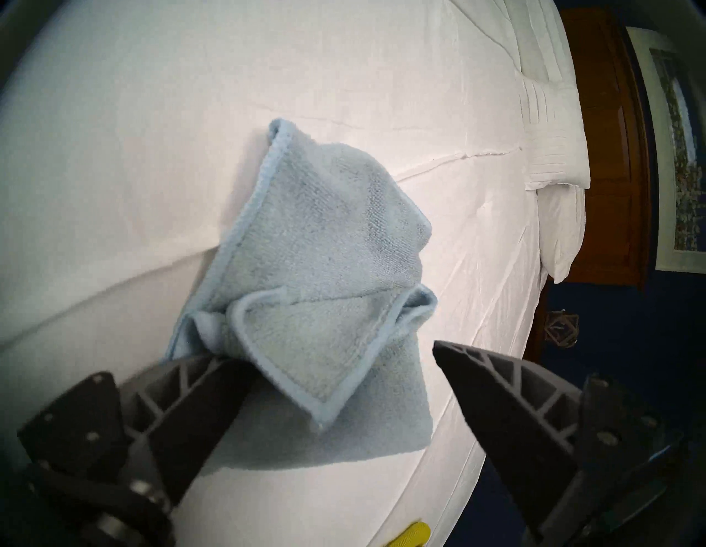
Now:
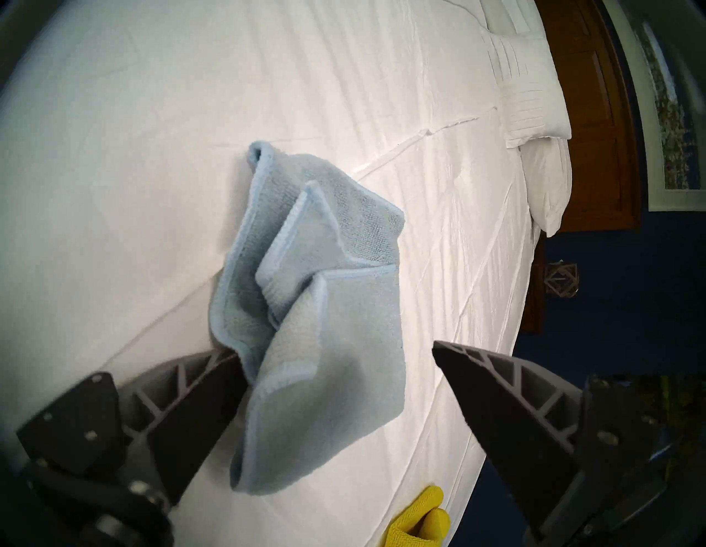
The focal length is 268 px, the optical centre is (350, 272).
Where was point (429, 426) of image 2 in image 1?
[425, 459]
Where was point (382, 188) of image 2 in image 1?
[415, 198]
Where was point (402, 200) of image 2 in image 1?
[430, 214]
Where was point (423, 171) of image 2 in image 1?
[452, 192]
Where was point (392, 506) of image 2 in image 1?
[376, 539]
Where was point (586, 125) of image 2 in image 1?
[602, 180]
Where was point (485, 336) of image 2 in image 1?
hidden
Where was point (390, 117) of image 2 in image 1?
[430, 131]
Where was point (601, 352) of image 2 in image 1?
hidden
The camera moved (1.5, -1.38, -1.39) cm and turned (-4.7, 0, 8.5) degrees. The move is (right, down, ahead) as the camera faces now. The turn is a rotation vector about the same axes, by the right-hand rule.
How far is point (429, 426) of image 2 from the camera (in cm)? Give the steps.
Match in image 1: (425, 459)
Lens distortion: too large to triangulate
Estimated depth: about 27.8 cm
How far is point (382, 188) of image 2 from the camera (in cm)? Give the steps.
Match in image 1: (415, 198)
Lens distortion: small
With the camera's turn undone = (415, 198) rotated by (4.7, 0, -8.5) degrees = (403, 165)
Disparity in y = 165 - 188 = -23 px
Pixels from centre = 165 - 272 = -107 px
Depth = (focal length * move down - pixels from centre * move ahead) / disparity = (268 * (-1.38) - (-107) * (-1.39)) / (-23) = (-369.84 - 148.73) / (-23) = -518.57 / (-23) = 22.5 cm
